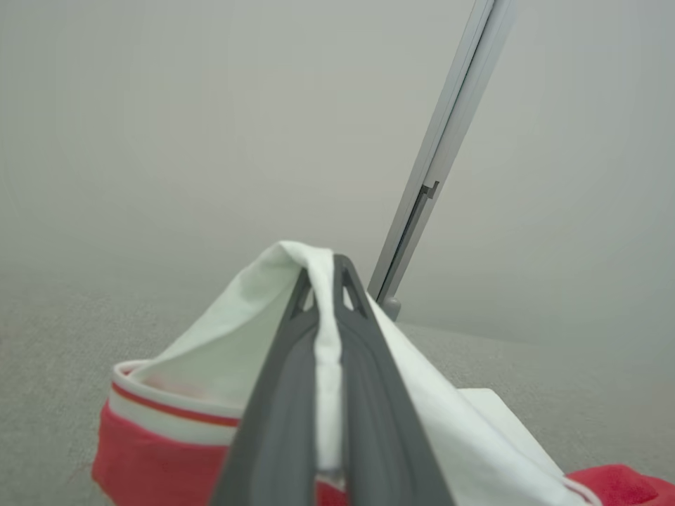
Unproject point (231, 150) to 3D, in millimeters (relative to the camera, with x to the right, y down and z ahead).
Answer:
(-176, -172, 569)

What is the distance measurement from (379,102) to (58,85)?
500 mm

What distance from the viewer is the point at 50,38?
1.549ft

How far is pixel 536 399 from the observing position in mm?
352

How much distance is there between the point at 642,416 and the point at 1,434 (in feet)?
1.895

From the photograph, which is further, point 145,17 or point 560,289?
point 560,289

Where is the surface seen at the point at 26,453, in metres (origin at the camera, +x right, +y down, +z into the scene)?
(-0.174, 0.113, 0.185)

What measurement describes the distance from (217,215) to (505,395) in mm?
516

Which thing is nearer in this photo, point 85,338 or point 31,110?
point 85,338

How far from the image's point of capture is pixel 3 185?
55.8 centimetres

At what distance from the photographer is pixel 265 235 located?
64.3cm

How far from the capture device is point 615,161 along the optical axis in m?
0.634

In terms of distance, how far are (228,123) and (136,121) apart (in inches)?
5.72

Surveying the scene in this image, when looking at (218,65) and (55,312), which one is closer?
(55,312)

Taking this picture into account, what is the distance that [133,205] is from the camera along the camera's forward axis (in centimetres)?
59.6

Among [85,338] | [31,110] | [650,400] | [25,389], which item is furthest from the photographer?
[31,110]

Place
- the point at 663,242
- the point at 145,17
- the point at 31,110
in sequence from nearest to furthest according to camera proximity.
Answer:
the point at 145,17 < the point at 31,110 < the point at 663,242

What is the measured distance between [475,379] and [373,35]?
497 mm

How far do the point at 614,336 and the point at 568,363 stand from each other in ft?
1.805

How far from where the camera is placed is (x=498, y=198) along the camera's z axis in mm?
653

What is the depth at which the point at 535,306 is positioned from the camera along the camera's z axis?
77.8 centimetres

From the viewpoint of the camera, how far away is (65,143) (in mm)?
539

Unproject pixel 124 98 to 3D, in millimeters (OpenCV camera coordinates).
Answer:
(-331, -241, 519)
